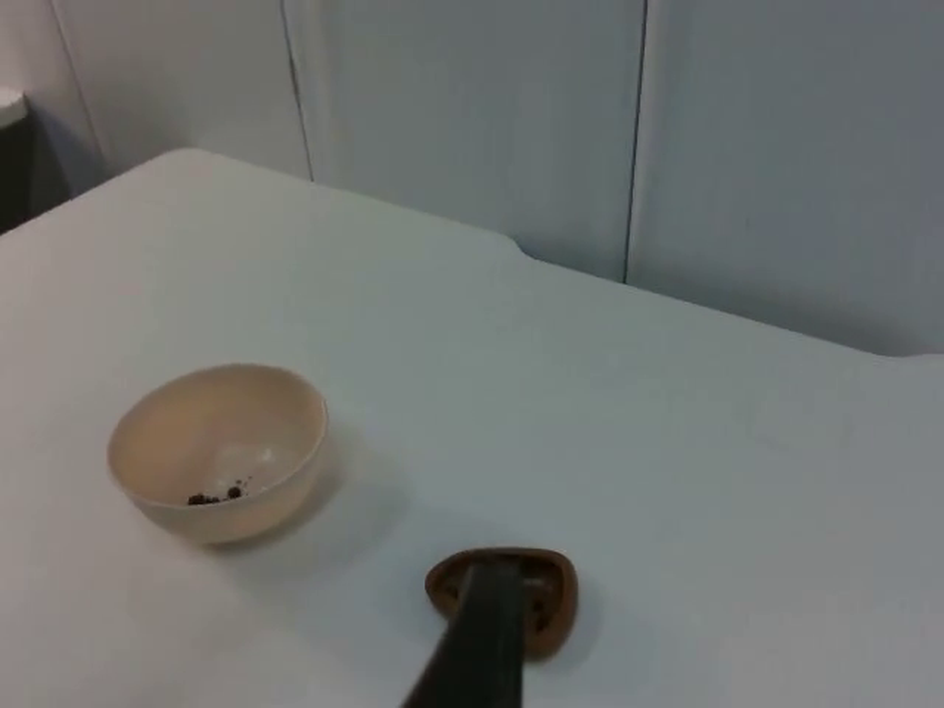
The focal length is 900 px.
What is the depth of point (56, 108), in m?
1.252
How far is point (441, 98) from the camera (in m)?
0.869
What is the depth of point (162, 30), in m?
1.033
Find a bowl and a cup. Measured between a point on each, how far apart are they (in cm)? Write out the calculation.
Bowl: pixel (219, 450), depth: about 66.6 cm
Cup: pixel (553, 592), depth: about 54.1 cm
Offset across the image: about 24.7 cm
Depth offset = 66.6 - 54.1 = 12.5 cm
Total distance = sqrt(offset across the image^2 + depth offset^2) = sqrt(24.7^2 + 12.5^2) = 27.7 cm
